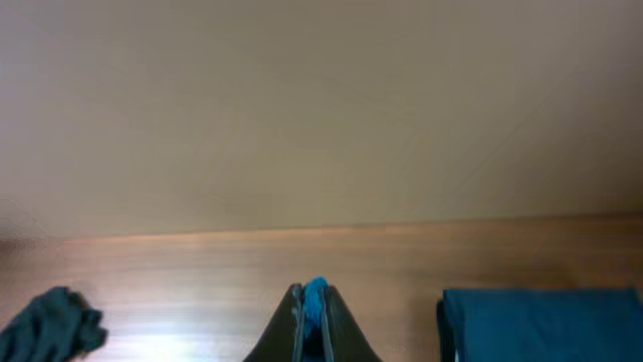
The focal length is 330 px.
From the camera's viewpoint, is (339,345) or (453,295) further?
(453,295)

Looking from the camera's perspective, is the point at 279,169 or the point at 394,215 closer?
the point at 279,169

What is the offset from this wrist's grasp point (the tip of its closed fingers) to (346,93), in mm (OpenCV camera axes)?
(39, -157, 362)

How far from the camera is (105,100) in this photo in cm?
49.6

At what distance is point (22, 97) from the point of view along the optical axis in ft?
1.654

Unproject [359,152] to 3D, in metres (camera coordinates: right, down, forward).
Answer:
(0.068, -0.046, 0.545)

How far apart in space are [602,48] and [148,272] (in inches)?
34.40

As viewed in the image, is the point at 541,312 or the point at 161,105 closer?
the point at 541,312

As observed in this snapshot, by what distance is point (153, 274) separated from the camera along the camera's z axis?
720mm

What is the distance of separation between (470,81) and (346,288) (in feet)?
1.343

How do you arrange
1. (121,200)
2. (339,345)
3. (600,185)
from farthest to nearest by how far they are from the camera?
(121,200), (600,185), (339,345)

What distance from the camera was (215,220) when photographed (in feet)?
2.411

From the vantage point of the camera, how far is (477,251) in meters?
0.611

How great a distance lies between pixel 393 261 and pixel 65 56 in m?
0.620

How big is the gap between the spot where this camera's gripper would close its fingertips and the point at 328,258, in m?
0.582

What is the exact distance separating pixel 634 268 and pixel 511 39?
1.518 ft

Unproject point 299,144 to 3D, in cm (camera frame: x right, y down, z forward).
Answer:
(-3.0, -5.9, 54.0)

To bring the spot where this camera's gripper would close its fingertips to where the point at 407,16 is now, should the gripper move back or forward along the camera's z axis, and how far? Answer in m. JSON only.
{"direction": "forward", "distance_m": 0.275}

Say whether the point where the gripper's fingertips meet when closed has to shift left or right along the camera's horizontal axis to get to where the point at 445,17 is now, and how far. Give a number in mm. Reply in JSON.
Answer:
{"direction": "right", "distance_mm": 145}

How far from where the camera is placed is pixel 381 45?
0.399 meters

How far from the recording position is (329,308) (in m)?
0.075

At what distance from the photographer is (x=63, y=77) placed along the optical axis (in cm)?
47.0

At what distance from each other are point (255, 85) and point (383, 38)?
183 millimetres

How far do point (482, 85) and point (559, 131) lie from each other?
15.5 cm

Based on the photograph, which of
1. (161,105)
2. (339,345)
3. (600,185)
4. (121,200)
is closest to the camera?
(339,345)

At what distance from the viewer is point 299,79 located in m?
0.446

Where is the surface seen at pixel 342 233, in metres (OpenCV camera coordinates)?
(0.051, 0.115, 0.696)
